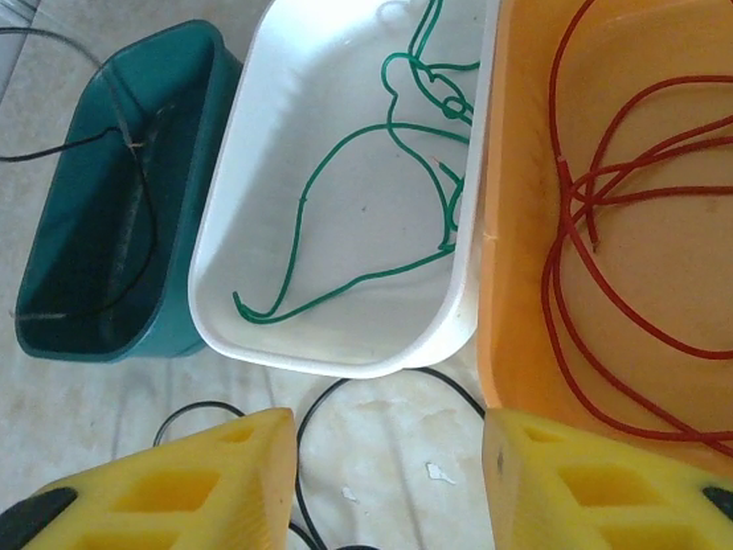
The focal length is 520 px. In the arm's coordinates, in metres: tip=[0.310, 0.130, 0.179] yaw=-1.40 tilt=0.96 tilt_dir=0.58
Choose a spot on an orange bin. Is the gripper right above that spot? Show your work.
Orange bin: at (713, 269)
Going straight down, the gripper lands at: (574, 446)
Error right in the picture ≈ 0.068 m
Error up in the picture ≈ 0.069 m
Picture right, in the arm's axes = (cos(yaw), sin(yaw)) = (cos(-1.40), sin(-1.40)) = (0.170, -0.985)
Picture up, in the arm's axes = (-sin(yaw), cos(yaw)) = (0.985, 0.170)
Move = error right · picture right + error up · picture up = 0.068 · (0.170, -0.985) + 0.069 · (0.985, 0.170) = (0.080, -0.055) m
Goal = tip + move = (0.310, 0.130) + (0.080, -0.055) = (0.390, 0.075) m
Distance to move = √(0.080² + (-0.055)²) = 0.097 m
Lined up (within 0.02 m)? 0.097 ≥ 0.02, so no
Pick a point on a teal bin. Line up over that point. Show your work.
Teal bin: at (172, 79)
Going straight down, the gripper lands at: (574, 446)
Error right in the picture ≈ -0.273 m
Error up in the picture ≈ 0.286 m
Picture right, in the arm's axes = (cos(yaw), sin(yaw)) = (cos(-1.40), sin(-1.40)) = (0.170, -0.985)
Picture up, in the arm's axes = (-sin(yaw), cos(yaw)) = (0.985, 0.170)
Move = error right · picture right + error up · picture up = -0.273 · (0.170, -0.985) + 0.286 · (0.985, 0.170) = (0.235, 0.318) m
Goal = tip + move = (0.310, 0.130) + (0.235, 0.318) = (0.545, 0.448) m
Distance to move = √(0.235² + 0.318²) = 0.395 m
Lined up before the move (within 0.02 m)? 0.395 ≥ 0.02, so no
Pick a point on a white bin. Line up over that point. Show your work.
White bin: at (352, 11)
Going straight down, the gripper lands at: (574, 446)
Error right in the picture ≈ -0.096 m
Error up in the picture ≈ 0.270 m
Picture right, in the arm's axes = (cos(yaw), sin(yaw)) = (cos(-1.40), sin(-1.40)) = (0.170, -0.985)
Picture up, in the arm's axes = (-sin(yaw), cos(yaw)) = (0.985, 0.170)
Move = error right · picture right + error up · picture up = -0.096 · (0.170, -0.985) + 0.270 · (0.985, 0.170) = (0.250, 0.140) m
Goal = tip + move = (0.310, 0.130) + (0.250, 0.140) = (0.560, 0.270) m
Distance to move = √(0.250² + 0.140²) = 0.287 m
Lined up before the move (within 0.02 m)? 0.287 ≥ 0.02, so no
